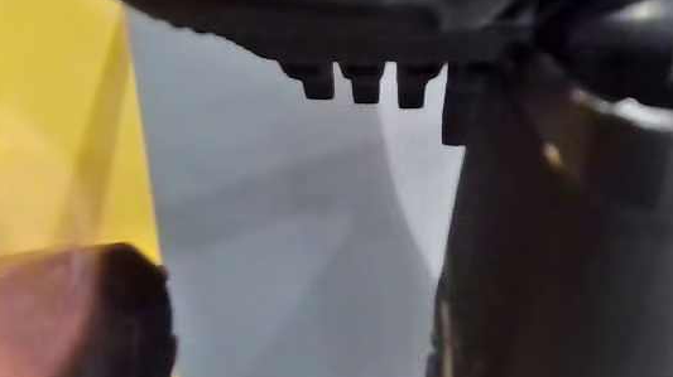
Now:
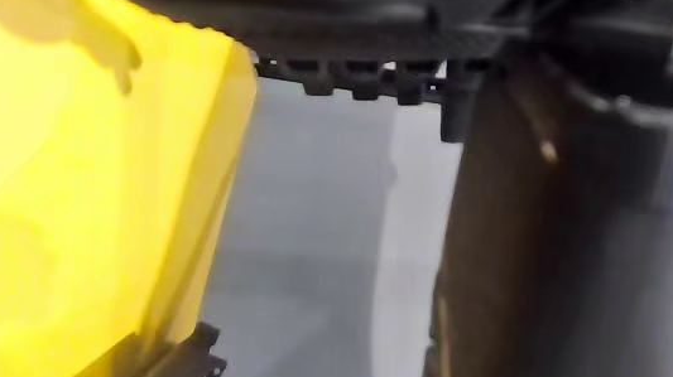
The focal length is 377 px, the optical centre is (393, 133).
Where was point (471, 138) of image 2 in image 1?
on the gripper
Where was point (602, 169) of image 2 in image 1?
on the gripper
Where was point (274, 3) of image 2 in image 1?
on the gripper
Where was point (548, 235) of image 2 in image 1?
on the gripper
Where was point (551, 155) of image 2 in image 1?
on the gripper
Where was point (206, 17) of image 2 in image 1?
on the gripper
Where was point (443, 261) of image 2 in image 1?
on the gripper
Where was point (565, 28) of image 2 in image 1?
on the gripper
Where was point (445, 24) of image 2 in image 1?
on the gripper
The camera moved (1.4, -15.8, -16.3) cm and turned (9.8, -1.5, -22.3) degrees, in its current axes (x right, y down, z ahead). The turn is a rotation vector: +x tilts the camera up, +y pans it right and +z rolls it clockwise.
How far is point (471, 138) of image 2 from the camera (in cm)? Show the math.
In image 1: it moves with the camera, so can't triangulate
Depth by eye ≈ 7.2 cm
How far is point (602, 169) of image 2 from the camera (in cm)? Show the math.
In image 1: it moves with the camera, so can't triangulate
Depth by eye ≈ 4.3 cm
